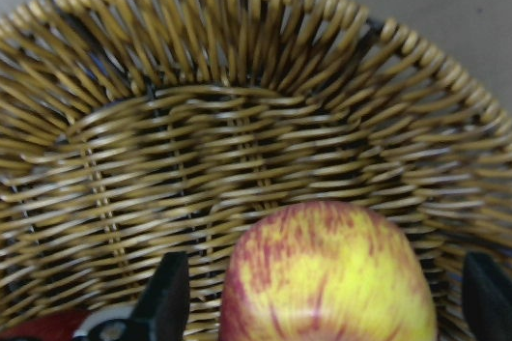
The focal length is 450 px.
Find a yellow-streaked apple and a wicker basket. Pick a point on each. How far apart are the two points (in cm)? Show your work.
Yellow-streaked apple: pixel (325, 276), depth: about 13.5 cm
Wicker basket: pixel (151, 110), depth: about 17.9 cm
Gap across the image: about 8.2 cm
Depth gap = 17.9 - 13.5 = 4.4 cm
Total distance = sqrt(gap across the image^2 + depth gap^2) = sqrt(8.2^2 + 4.4^2) = 9.3 cm
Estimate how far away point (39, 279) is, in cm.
19.4
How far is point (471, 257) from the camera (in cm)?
13.2
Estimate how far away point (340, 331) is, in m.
0.13
